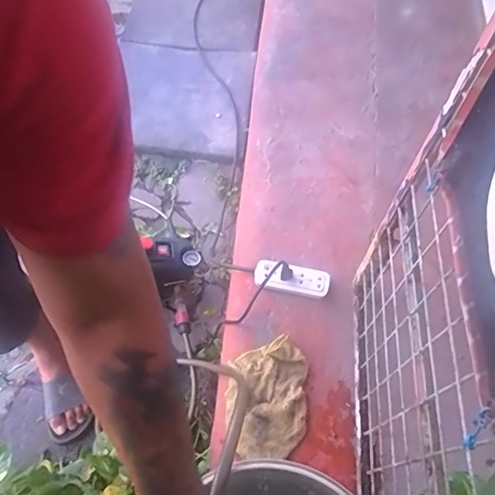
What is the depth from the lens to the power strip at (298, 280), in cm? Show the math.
Opposite edges: (254, 271), (329, 287)
True size across the view ≈ 16.5 cm
Apparent size = √((329 - 254)² + (287 - 271)²) = 77 px
Focal length ≈ 460 px
Depth = focal length × true size / apparent size = 460 × 16.5 / 77 = 98.6 cm
